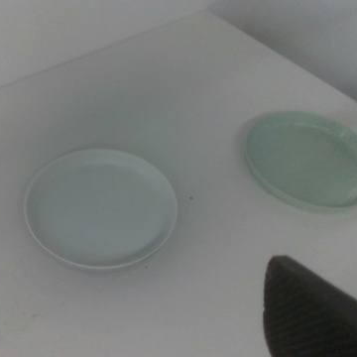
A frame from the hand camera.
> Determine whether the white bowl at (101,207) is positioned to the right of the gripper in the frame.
no
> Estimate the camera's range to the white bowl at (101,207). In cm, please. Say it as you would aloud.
fifty-seven centimetres
